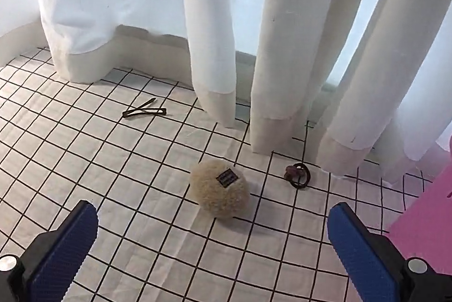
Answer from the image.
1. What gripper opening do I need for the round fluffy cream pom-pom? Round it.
~8 cm.
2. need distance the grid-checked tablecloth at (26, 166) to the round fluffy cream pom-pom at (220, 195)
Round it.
~29 cm.
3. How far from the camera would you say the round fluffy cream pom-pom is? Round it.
~32 cm.
